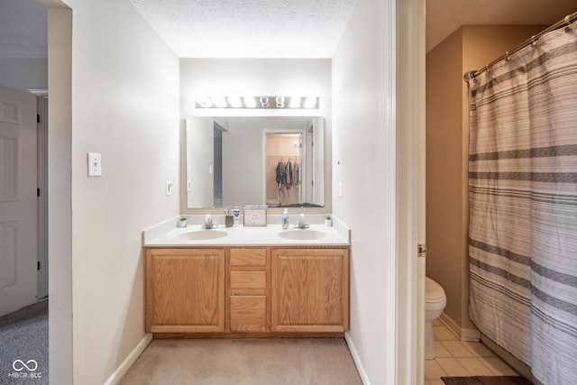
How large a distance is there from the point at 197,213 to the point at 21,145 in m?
1.62

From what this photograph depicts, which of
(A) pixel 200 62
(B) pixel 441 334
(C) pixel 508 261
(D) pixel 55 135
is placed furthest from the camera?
(A) pixel 200 62

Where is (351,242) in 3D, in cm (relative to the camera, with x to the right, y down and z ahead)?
(45, 36, 194)

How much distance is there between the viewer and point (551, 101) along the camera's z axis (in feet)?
4.57

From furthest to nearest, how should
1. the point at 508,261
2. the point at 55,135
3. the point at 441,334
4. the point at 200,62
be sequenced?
1. the point at 200,62
2. the point at 441,334
3. the point at 508,261
4. the point at 55,135

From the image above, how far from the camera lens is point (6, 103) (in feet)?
7.43

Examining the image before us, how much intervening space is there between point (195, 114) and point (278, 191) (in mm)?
1088

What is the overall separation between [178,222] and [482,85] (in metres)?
2.66

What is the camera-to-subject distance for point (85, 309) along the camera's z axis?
4.37ft

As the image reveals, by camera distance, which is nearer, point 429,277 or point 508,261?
point 508,261

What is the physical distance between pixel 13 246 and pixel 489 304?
3826mm

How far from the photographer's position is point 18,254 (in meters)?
2.38

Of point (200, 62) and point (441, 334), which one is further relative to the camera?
point (200, 62)

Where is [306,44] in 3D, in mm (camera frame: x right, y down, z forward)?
(157, -1252, 2273)

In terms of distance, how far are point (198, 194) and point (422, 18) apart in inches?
85.1

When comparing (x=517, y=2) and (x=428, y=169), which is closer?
(x=517, y=2)

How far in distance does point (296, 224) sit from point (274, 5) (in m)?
1.68

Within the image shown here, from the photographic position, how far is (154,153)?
2070 millimetres

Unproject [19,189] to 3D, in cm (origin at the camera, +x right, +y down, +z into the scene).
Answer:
(-238, -2, 238)

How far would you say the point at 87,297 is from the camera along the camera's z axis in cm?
134

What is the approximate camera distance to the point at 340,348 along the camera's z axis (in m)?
1.94

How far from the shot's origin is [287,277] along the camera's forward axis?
196 cm

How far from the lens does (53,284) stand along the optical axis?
4.07 ft
